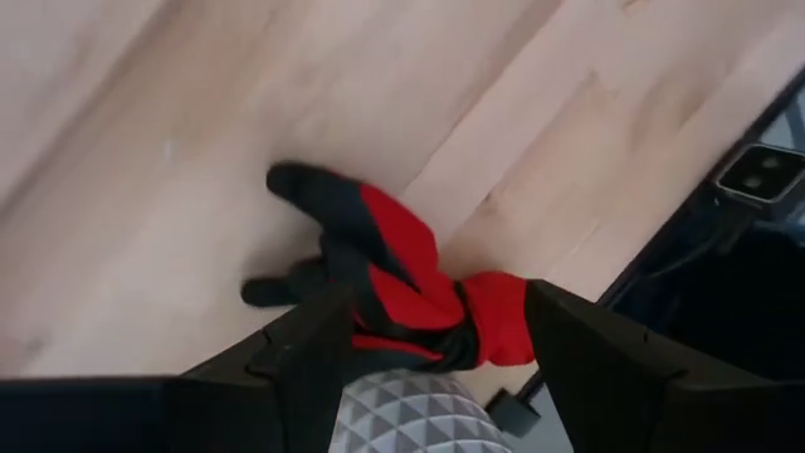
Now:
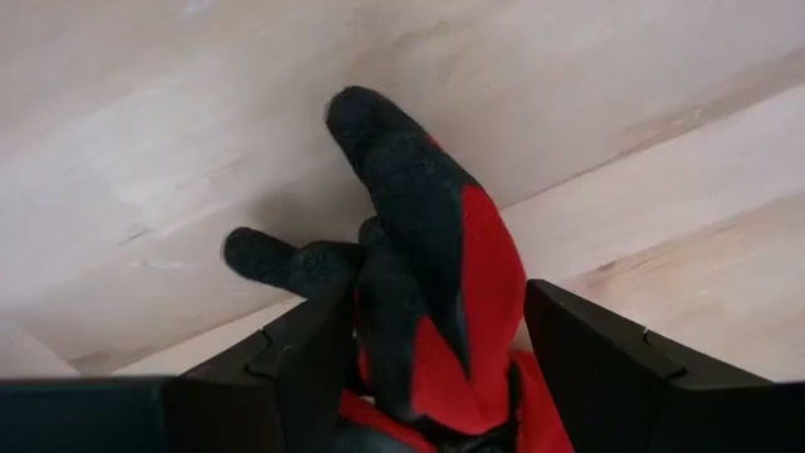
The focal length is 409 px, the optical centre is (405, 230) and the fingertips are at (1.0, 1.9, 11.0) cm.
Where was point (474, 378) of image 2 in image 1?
[424, 291]
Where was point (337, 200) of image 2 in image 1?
[297, 232]
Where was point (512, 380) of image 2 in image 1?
[459, 291]
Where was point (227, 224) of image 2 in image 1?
[237, 283]
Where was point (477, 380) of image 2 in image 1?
[427, 293]
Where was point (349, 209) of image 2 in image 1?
[307, 234]
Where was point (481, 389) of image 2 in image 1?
[433, 298]
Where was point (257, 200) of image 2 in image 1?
[248, 258]
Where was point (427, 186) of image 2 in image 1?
[342, 200]
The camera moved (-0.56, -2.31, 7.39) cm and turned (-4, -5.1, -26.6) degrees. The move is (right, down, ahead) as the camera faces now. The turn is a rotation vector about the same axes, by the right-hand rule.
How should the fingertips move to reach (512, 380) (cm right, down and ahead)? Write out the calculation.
Match in image 1: (459, 291)
Lens distortion: small
Without the rotation = (459, 291) rotated by (4, 5.1, 26.6) degrees = (468, 290)
Parallax in y = 290 - 380 = -90 px
Pixels from centre = 290 - 230 = 60 px
Depth = (focal length * move down - pixels from centre * move ahead) / parallax = (409 * (-2.31) - 60 * 7.39) / (-90) = (-944.79 - 443.4) / (-90) = -1388.19 / (-90) = 15.4 cm
Right of the camera = (x - centre x) * depth / focal length = (512 - 405) * 15.4 / 409 = 4.0 cm
Down from the camera = (y - centre y) * depth / focal length = (380 - 230) * 15.4 / 409 = 5.6 cm
Offset = (right, down, depth) - fingertips = (4.0, 5.6, 15.4) - (1.0, 1.9, 11.0) = (3.0, 3.7, 4.4) cm
Between the fingers? no
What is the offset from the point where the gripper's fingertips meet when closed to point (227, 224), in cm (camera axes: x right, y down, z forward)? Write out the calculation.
Match in image 1: (237, 283)
Lens distortion: small
Without the rotation = (237, 283) rotated by (4, 5.1, 26.6) degrees = (278, 184)
Parallax in x = 278 - 227 = 51 px
Pixels from centre = 278 - 405 = -127 px
Depth = (focal length * move right - pixels from centre * move ahead) / parallax = (409 * (-0.56) - (-127) * 7.39) / 51 = (-229.04 - (-938.53)) / 51 = 709.49 / 51 = 13.9 cm
Right of the camera = (x - centre x) * depth / focal length = (227 - 405) * 13.9 / 409 = -6.0 cm
Down from the camera = (y - centre y) * depth / focal length = (224 - 230) * 13.9 / 409 = -0.2 cm
Offset = (right, down, depth) - fingertips = (-6.0, -0.2, 13.9) - (1.0, 1.9, 11.0) = (-7.0, -2.1, 2.9) cm
Between the fingers? no
